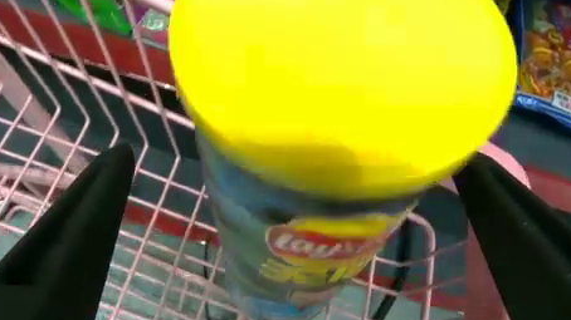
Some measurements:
Query: how far away is the yellow lid at (341, 70) from the camera in this shot
No need to be exact. Answer in a sentence.
Result: I'd say 87 mm.
Query: how far away is pixel (73, 30) from the camera in this shot
No need to be exact. Answer in a sentence.
Result: I'd say 421 mm.
Query: how far away is pixel (159, 64) from the camera in this shot
No need to be exact. Answer in a sentence.
Result: I'd say 425 mm.
Query: how far away is pixel (248, 142) from the camera in this shot
No need to be exact. Answer in a sentence.
Result: I'd say 81 mm.
Query: how far away is pixel (227, 173) from the camera in this shot
No need to be exact. Answer in a sentence.
Result: I'd say 93 mm.
